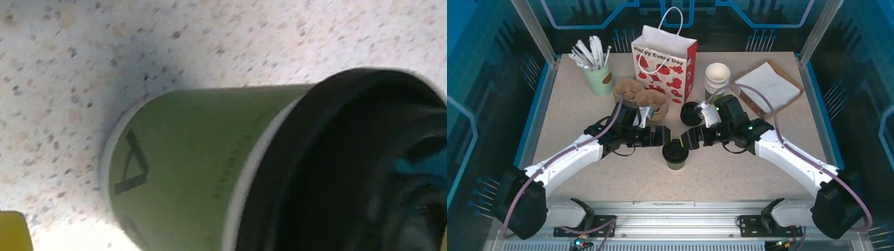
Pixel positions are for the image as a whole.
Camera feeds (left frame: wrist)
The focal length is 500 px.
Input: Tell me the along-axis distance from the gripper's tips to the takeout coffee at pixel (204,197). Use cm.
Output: 2.7 cm
